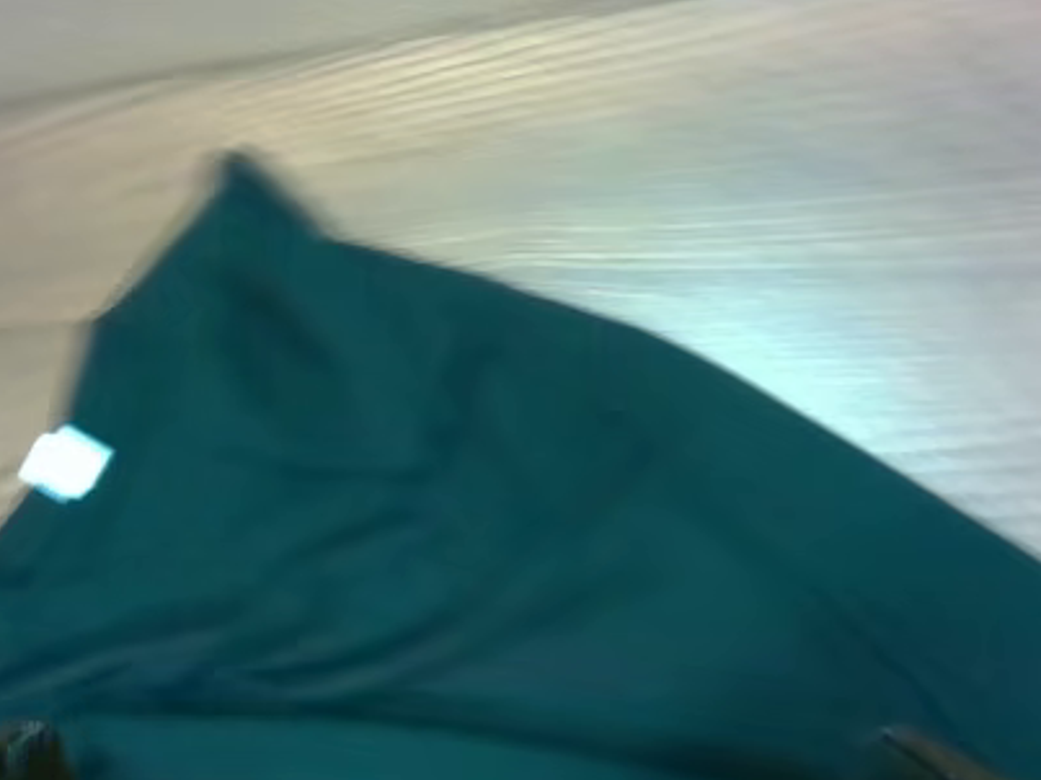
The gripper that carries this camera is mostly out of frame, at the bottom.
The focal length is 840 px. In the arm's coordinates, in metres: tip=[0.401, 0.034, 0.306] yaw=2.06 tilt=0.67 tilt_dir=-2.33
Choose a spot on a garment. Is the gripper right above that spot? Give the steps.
Garment: pixel (471, 626)
Going straight down, the gripper lands at: (622, 661)
Error right in the image ≈ -0.073 m
Error up in the image ≈ 0.015 m
Image right, in the arm's axes = (cos(yaw), sin(yaw)) = (cos(2.06), sin(2.06)) = (-0.470, 0.883)
Image up, in the arm's axes = (-sin(yaw), cos(yaw)) = (-0.883, -0.470)
Move = error right × image right + error up × image up = -0.073 × (-0.470, 0.883) + 0.015 × (-0.883, -0.470) = (0.021, -0.072) m
Goal = tip + move = (0.401, 0.034) + (0.021, -0.072) = (0.422, -0.038) m
Distance to move = √(0.021² + (-0.072)²) = 0.075 m
Lined up (within 0.02 m)? 0.075 ≥ 0.02, so no
